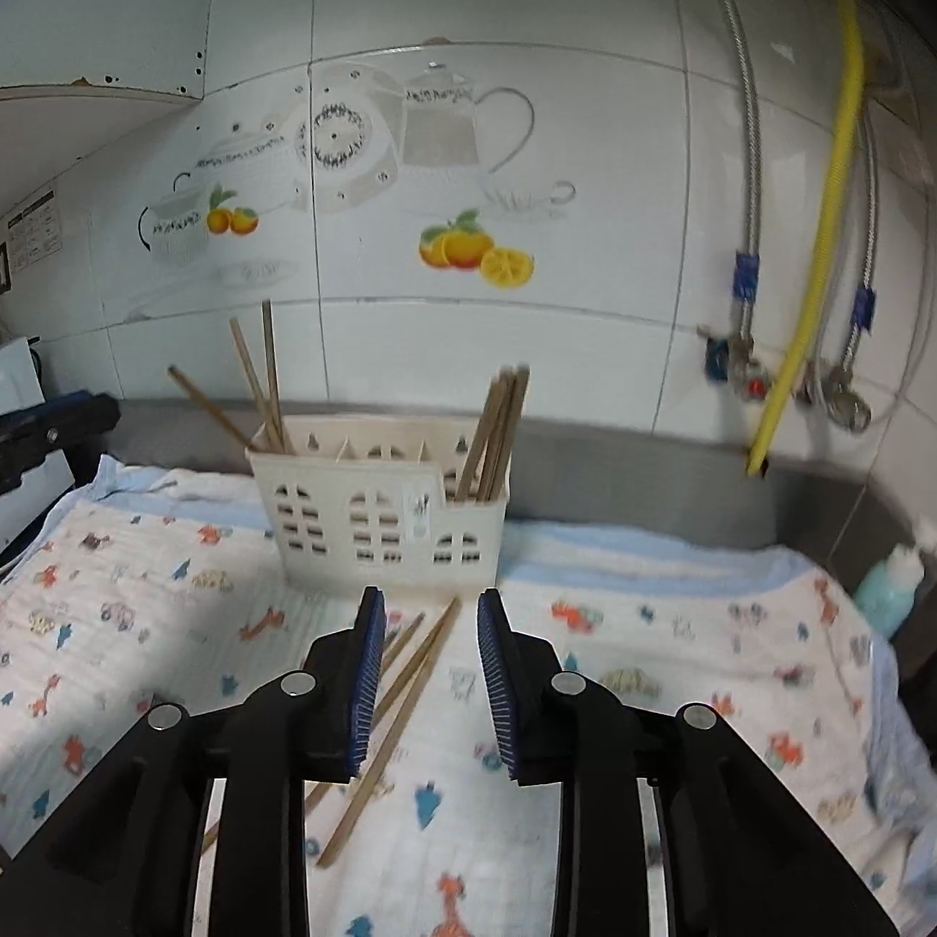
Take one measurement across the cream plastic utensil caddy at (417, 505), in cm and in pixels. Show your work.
Actual size ≈ 18.7 cm
Edge pixels: (263, 503), (505, 507)
Apparent size = sqrt((505 - 263)^2 + (507 - 503)^2) = 242 px
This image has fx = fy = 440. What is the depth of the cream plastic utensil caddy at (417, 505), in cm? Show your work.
Distance = focal length * actual size / apparent size = 440 * 18.7 / 242 = 34.0 cm
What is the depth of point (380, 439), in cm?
35.6
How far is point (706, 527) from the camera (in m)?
0.409
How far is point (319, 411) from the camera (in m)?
0.440
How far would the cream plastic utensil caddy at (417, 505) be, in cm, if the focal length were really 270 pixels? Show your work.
Distance = focal length * actual size / apparent size = 270 * 18.7 / 242 = 20.9 cm
